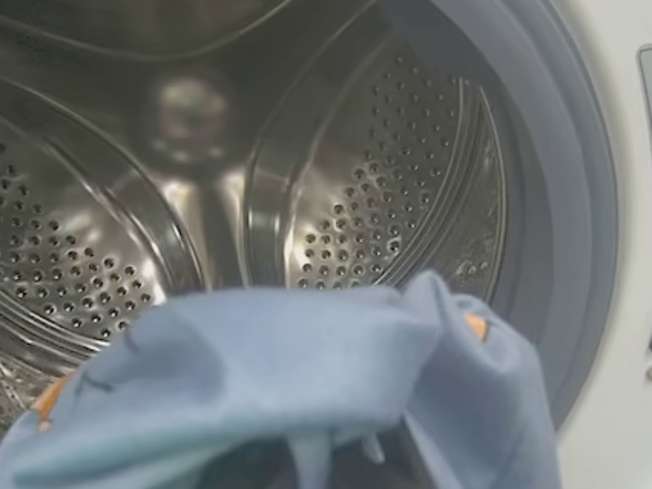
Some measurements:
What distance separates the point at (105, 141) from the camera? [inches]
22.0
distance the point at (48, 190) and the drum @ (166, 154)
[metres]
0.090
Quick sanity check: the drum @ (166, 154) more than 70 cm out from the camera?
No
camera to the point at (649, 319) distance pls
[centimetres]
30.8
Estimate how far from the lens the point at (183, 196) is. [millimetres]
591
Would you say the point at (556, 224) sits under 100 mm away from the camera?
No
